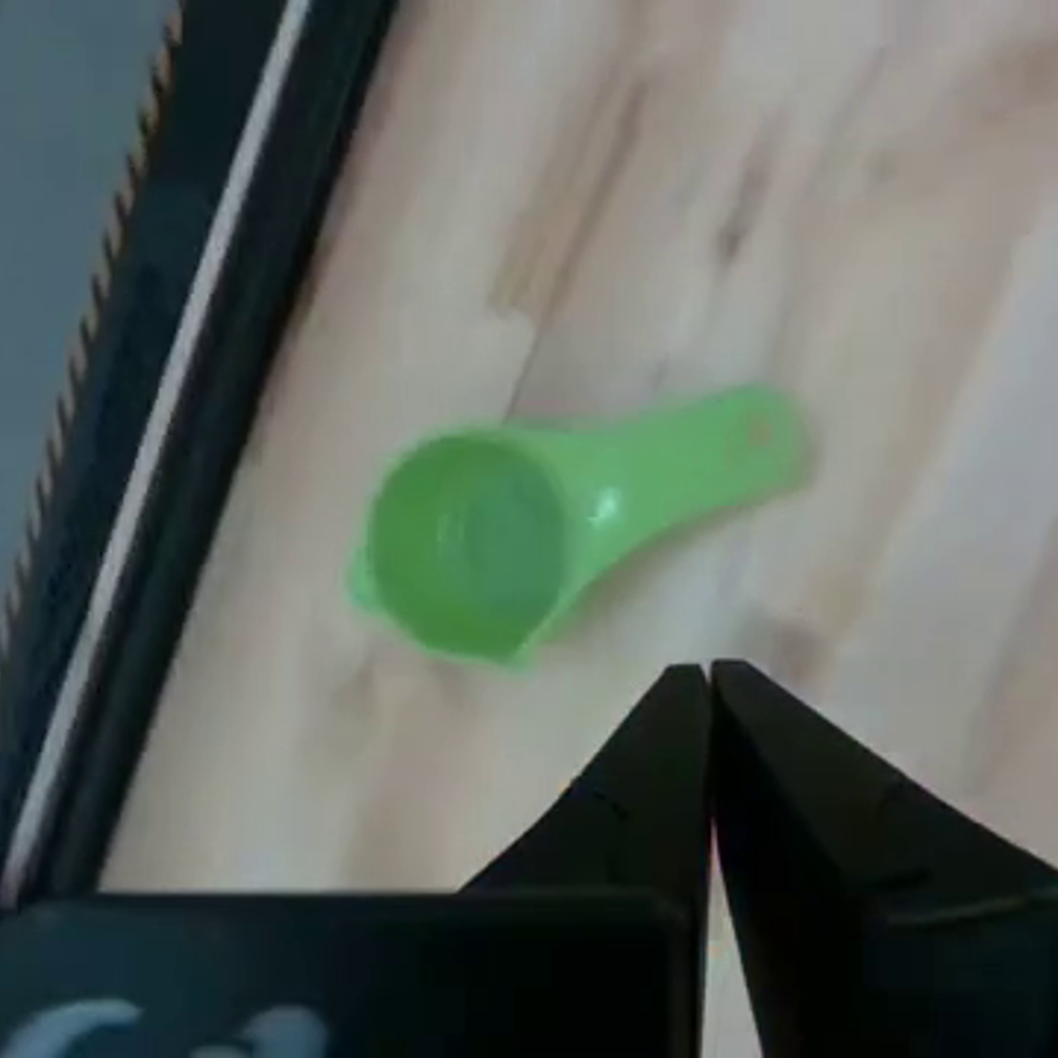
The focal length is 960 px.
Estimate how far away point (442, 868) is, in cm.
33.5
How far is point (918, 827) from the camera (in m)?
0.07
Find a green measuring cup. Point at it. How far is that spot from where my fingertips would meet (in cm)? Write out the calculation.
Where the fingertips would meet: pixel (702, 706), depth ≈ 11.0 cm
Green measuring cup: pixel (518, 509), depth ≈ 29.5 cm
Forward = object depth − fingertip depth = 29.5 − 11.0 = 18.5 cm
Right of the fingertips ≈ -3.9 cm
Down from the fingertips ≈ -2.8 cm
Total distance = √(forward² + right² + down²) = √(18.5² + (-3.9)² + (-2.8)²) = 19.1 cm
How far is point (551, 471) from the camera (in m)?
0.28
